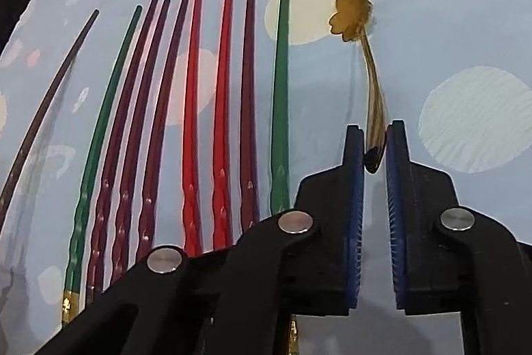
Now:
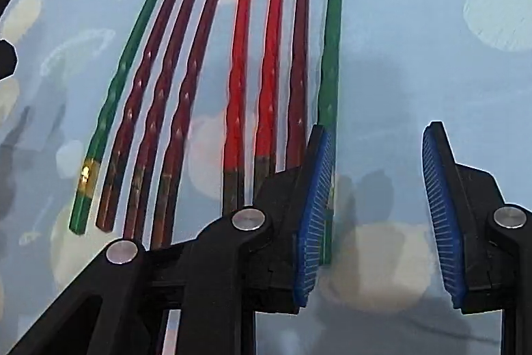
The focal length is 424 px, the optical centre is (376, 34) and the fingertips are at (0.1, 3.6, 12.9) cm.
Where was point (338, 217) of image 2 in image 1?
out of view
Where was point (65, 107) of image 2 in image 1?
[38, 233]
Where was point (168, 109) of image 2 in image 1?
[130, 249]
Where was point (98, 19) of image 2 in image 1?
[58, 133]
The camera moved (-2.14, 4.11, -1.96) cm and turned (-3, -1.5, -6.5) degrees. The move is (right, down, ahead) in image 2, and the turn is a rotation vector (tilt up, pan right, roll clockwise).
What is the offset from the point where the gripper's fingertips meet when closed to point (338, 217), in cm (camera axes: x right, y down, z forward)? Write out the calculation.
In image 1: out of view, so can't triangulate
Estimated depth ≈ 14.4 cm
Right of the camera ≈ -1.4 cm
Down from the camera ≈ 6.7 cm
Offset = (right, down, depth) - fingertips = (-1.4, 6.7, 14.4) - (0.1, 3.6, 12.9) = (-1.5, 3.1, 1.5) cm
Would closing now pinch that exact spot? no
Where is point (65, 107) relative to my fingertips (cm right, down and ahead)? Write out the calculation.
In image 1: (38, 233)
Lens distortion: too large to triangulate
Estimated depth ≈ 20.4 cm
Right of the camera ≈ -18.9 cm
Down from the camera ≈ 4.5 cm
Offset = (right, down, depth) - fingertips = (-18.9, 4.5, 20.4) - (0.1, 3.6, 12.9) = (-19.0, 0.9, 7.5) cm
Would closing now pinch that exact spot? no
